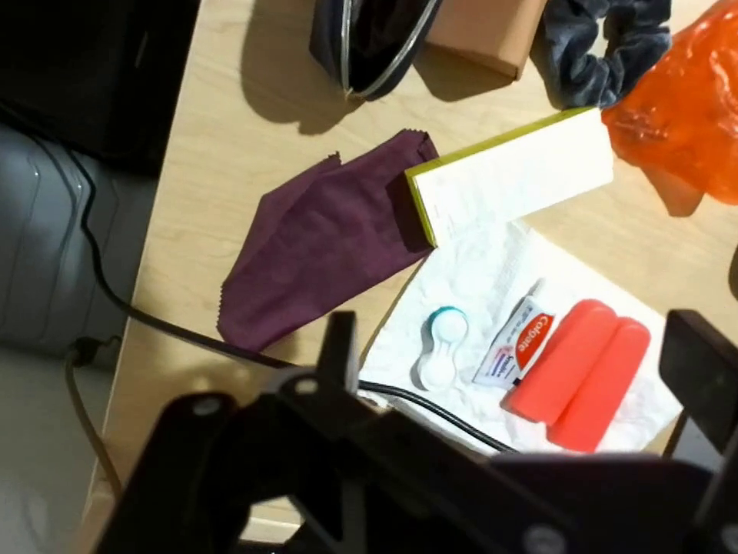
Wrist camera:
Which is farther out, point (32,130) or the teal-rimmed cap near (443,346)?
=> Point (32,130).
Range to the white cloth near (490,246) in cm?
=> Approximately 41.2 cm.
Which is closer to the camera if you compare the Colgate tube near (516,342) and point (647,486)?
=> Point (647,486).
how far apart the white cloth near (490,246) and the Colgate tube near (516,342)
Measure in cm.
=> Approximately 7.9 cm.
